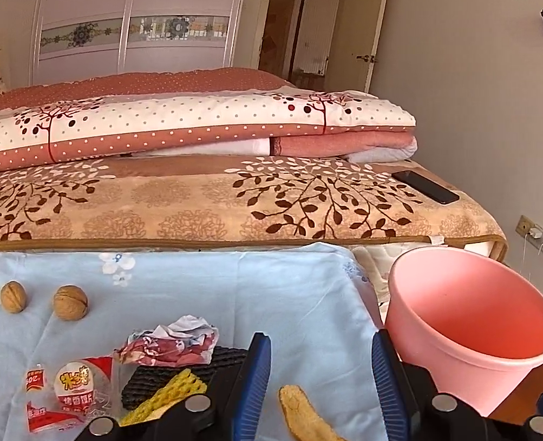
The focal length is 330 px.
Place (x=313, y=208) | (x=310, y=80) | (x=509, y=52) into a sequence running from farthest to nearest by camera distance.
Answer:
1. (x=310, y=80)
2. (x=509, y=52)
3. (x=313, y=208)

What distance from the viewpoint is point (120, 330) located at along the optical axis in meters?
0.284

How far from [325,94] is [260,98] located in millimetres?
195

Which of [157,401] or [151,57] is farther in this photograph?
[151,57]

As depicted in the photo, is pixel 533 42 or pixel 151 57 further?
pixel 151 57

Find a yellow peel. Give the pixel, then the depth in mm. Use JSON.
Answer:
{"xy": [314, 423], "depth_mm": 206}

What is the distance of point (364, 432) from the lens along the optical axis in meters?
0.206

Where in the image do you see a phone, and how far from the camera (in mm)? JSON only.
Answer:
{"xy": [425, 186], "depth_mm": 665}

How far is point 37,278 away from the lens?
32.5cm

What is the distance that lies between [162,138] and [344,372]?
1.882ft

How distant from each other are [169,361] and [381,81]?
104.82 inches

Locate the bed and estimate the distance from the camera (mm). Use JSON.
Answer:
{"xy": [190, 207], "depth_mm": 515}

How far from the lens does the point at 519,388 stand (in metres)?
0.715

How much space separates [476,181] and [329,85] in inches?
86.51

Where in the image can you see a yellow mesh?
(165, 396)

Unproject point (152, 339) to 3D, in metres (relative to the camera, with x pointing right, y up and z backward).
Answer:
(-0.098, -0.092, -0.244)

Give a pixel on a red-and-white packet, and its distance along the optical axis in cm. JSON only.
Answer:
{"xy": [68, 388], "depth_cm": 19.4}

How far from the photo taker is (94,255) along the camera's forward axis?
0.365 meters

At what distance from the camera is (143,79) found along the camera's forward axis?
141.6 centimetres

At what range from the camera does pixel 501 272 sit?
377 mm

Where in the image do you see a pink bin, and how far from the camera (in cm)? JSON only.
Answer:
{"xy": [471, 326], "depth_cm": 40.5}

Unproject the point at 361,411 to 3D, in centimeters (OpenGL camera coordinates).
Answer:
(6.7, -15.0, -22.4)

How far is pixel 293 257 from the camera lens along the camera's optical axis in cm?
40.1
